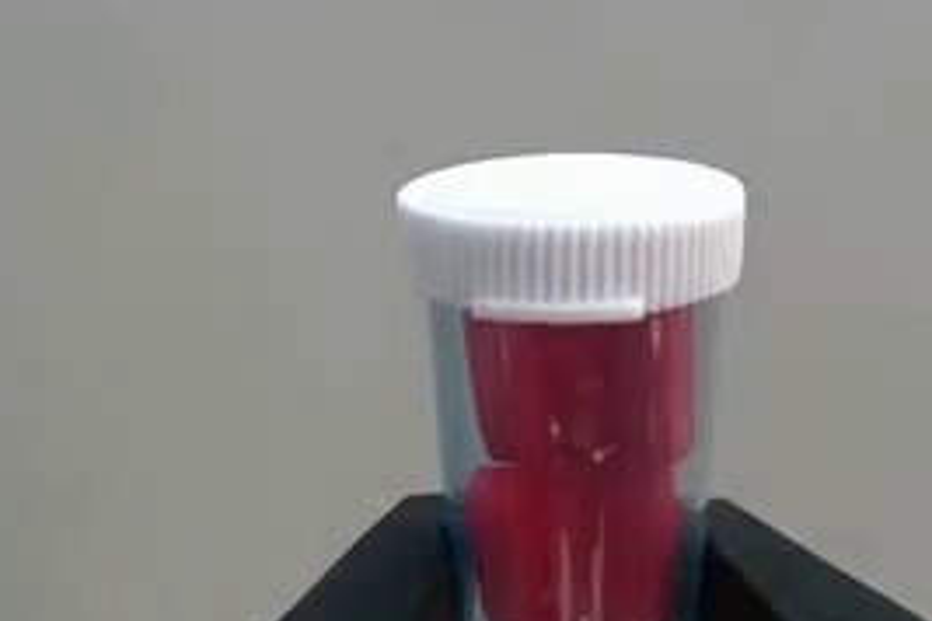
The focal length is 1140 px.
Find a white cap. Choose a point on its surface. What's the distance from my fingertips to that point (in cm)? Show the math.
Where the fingertips would meet: pixel (597, 561), depth: about 10.9 cm
White cap: pixel (574, 238), depth: about 7.8 cm
Forward = object depth - fingertip depth = 7.8 - 10.9 = -3.1 cm
Right of the fingertips: about -0.5 cm
Down from the fingertips: about -2.7 cm
Total distance = sqrt(forward^2 + right^2 + down^2) = sqrt((-3.1)^2 + (-0.5)^2 + (-2.7)^2) = 4.1 cm
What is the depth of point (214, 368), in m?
0.339
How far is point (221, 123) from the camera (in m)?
0.348
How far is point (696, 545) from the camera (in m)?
0.096
